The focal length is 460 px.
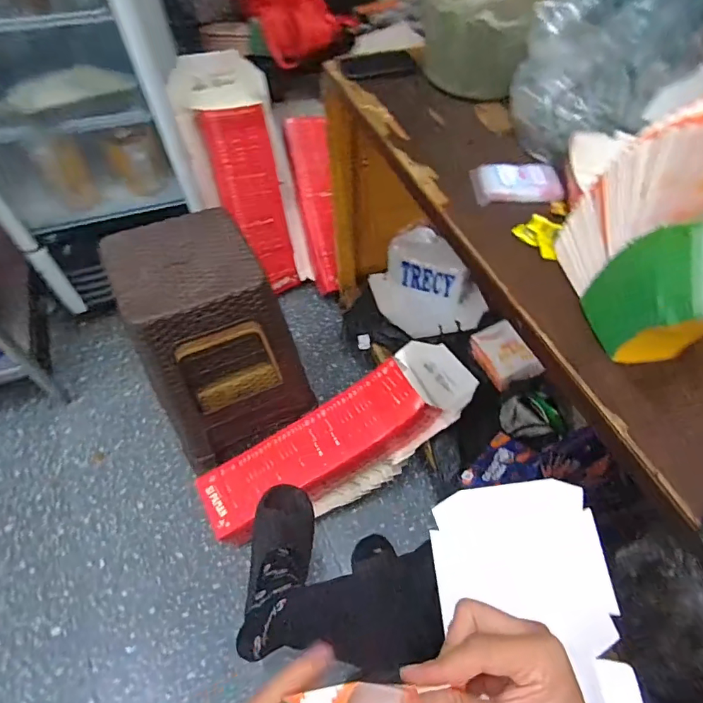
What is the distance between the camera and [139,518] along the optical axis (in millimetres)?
1303

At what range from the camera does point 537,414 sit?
43.72 inches

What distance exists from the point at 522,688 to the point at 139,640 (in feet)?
3.81

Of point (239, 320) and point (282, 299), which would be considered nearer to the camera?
point (239, 320)

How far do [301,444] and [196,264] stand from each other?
50.0cm

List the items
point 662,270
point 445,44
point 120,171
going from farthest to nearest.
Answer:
point 120,171
point 445,44
point 662,270

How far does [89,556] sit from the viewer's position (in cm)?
123.8

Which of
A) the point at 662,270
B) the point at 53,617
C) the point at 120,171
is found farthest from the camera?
the point at 120,171

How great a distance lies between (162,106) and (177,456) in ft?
3.16

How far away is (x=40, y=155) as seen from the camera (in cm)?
140.5

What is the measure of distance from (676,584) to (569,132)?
0.83m

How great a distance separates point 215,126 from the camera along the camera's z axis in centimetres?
155.6

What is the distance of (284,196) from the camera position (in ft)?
5.74

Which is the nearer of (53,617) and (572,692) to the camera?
(572,692)

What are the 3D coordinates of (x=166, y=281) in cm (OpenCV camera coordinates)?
(-37.3, -13.5, 102.1)

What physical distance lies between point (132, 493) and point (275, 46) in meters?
1.42

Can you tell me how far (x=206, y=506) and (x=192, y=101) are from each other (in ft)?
3.79

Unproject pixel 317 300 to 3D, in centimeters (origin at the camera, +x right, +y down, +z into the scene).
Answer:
(-12.0, -17.8, 180.5)

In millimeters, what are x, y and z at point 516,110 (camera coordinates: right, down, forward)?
(336, -476, 956)

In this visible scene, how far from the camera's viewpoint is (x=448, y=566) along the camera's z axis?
1.523 ft

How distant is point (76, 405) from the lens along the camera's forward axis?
1.55m

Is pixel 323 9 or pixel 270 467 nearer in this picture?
pixel 270 467

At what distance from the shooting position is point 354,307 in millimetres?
1596
